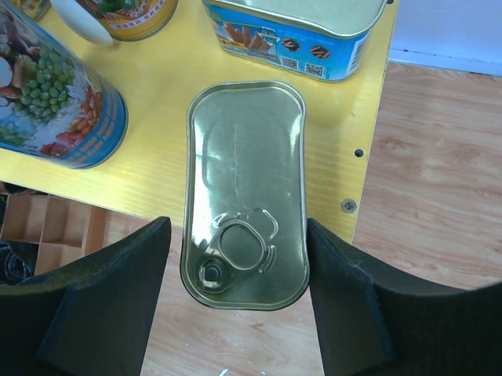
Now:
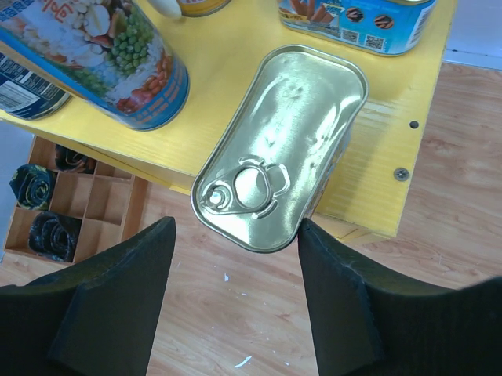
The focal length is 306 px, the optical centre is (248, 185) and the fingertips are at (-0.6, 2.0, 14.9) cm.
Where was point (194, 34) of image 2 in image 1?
[130, 59]
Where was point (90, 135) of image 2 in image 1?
[22, 175]
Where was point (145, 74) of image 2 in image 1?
[69, 117]
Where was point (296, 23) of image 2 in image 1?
[234, 49]
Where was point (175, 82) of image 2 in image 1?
[108, 119]
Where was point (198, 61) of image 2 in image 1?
[137, 88]
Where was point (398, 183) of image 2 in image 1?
[346, 215]
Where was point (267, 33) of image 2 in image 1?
[207, 57]
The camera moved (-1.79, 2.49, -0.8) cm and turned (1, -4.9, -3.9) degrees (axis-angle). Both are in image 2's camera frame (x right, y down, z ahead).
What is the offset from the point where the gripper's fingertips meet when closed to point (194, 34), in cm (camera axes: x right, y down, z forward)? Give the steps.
In image 1: (130, 59)
Lens distortion: small
With the camera's turn undone = (130, 59) rotated by (-1, 4.9, 3.9) degrees = (168, 62)
Shift in y = 62 - 34 = 28 px
Pixels from centre = 62 - 185 = -123 px
Depth = (focal length * move down - pixels from centre * move ahead) / shift = (306 * 2.49 - (-123) * (-0.8)) / 28 = (761.94 - 98.4) / 28 = 663.54 / 28 = 23.7 cm
Right of the camera ≈ -4.3 cm
Down from the camera ≈ -11.9 cm
From the fingertips = (right, down, depth) - fingertips = (-4.3, -11.9, 23.7) - (-0.6, 2.0, 14.9) = (-3.7, -13.9, 8.8) cm
Between the fingers? no
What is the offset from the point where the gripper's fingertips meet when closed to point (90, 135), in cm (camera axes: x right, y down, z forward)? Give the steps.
In image 1: (22, 175)
Lens distortion: small
With the camera's turn undone = (22, 175) rotated by (-1, 4.9, 3.9) degrees = (61, 167)
Shift in y = 167 - 135 = 32 px
Pixels from centre = 167 - 185 = -18 px
Depth = (focal length * move down - pixels from centre * move ahead) / shift = (306 * 2.49 - (-18) * (-0.8)) / 32 = (761.94 - 14.4) / 32 = 747.54 / 32 = 23.4 cm
Right of the camera = (x - centre x) * depth / focal length = (90 - 248) * 23.4 / 306 = -12.1 cm
Down from the camera = (y - centre y) * depth / focal length = (135 - 185) * 23.4 / 306 = -3.8 cm
From the fingertips = (right, down, depth) - fingertips = (-12.1, -3.8, 23.4) - (-0.6, 2.0, 14.9) = (-11.5, -5.8, 8.5) cm
Between the fingers? no
